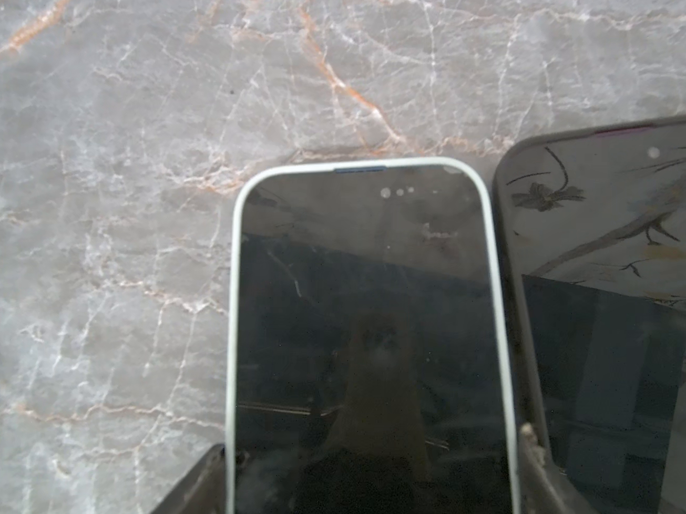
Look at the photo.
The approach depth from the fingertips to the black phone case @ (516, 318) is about 0.8 inches.
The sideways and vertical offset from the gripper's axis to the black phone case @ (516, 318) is 1.6 inches right and 1.2 inches up.
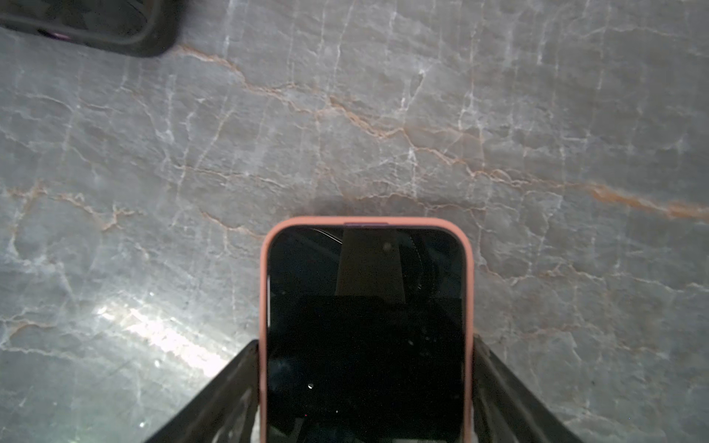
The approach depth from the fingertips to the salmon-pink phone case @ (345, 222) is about 0.7 inches.
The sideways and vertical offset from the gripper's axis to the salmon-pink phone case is 0.2 inches left and 1.7 inches up.
